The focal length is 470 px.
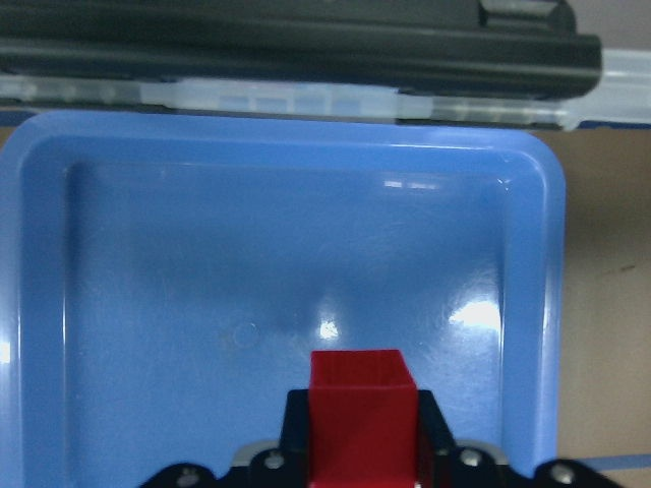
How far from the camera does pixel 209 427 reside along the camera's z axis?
304mm

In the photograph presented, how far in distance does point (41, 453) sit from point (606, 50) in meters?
0.338

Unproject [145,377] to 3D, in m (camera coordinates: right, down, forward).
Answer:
(-0.117, 0.086, 0.299)

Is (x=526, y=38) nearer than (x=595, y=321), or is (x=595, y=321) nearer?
(x=526, y=38)

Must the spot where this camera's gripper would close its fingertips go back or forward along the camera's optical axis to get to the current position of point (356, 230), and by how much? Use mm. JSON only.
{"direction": "forward", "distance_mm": 149}

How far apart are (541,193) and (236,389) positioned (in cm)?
23.3

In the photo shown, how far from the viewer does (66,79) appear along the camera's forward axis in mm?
133

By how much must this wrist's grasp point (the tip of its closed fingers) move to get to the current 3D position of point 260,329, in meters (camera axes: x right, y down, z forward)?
(-0.057, -0.002, 0.145)

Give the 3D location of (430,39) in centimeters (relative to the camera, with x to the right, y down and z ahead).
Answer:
(2.9, -5.9, 13.5)

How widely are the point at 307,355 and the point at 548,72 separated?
0.226m

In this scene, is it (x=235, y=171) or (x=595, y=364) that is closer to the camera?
(x=235, y=171)

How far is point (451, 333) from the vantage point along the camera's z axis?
0.319 metres

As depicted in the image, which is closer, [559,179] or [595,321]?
[559,179]

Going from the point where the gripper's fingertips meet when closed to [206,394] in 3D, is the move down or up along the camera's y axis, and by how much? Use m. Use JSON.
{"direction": "down", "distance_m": 0.039}

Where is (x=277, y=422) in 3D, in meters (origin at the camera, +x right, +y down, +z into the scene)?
(-0.035, 0.117, 0.308)

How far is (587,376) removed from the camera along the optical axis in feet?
1.083

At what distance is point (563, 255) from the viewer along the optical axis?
0.982 ft

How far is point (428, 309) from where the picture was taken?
31.6 cm

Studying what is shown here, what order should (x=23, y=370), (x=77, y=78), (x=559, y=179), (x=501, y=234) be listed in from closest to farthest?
(x=77, y=78), (x=23, y=370), (x=559, y=179), (x=501, y=234)

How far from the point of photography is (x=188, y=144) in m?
0.279

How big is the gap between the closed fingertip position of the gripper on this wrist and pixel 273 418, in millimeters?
165

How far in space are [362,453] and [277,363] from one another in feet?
0.566

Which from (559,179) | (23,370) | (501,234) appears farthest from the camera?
(501,234)

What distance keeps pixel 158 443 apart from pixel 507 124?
11.00 inches

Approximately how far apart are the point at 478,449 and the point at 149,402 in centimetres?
24.5

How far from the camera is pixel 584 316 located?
328 millimetres

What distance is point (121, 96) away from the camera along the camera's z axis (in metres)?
0.138
